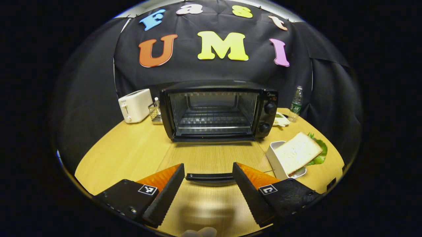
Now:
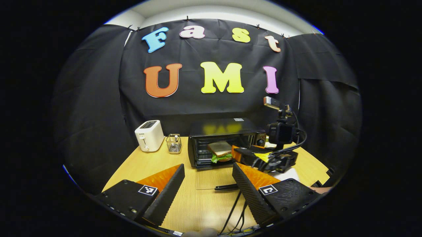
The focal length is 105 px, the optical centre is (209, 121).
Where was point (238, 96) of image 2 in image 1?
[242, 65]
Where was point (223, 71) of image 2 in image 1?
[223, 39]
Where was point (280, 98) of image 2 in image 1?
[291, 74]
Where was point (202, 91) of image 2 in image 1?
[199, 57]
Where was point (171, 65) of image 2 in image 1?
[166, 37]
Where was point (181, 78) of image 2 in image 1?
[176, 47]
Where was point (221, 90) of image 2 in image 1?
[221, 56]
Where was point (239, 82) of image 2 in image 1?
[242, 50]
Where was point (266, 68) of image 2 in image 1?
[273, 40]
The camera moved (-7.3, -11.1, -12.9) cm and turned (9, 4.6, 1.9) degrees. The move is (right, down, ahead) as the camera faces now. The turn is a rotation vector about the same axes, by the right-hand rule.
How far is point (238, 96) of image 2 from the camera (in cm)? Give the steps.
Match in image 1: (242, 65)
Lens distortion: too large to triangulate
Estimated depth ≈ 77.5 cm
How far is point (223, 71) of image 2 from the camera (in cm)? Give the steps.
Match in image 1: (223, 39)
Lens distortion: too large to triangulate
Estimated depth ≈ 72.0 cm
